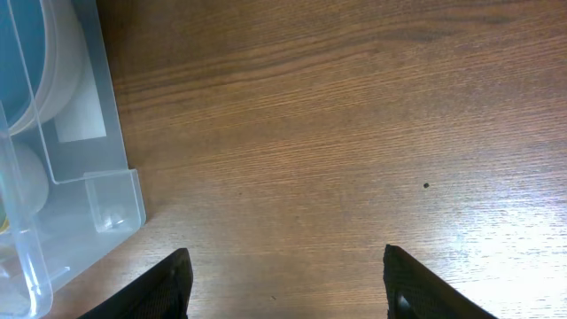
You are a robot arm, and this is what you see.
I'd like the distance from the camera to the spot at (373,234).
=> 28 cm
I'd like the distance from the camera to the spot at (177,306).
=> 9 cm
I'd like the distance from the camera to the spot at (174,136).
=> 31 cm
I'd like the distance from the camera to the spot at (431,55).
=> 24 cm
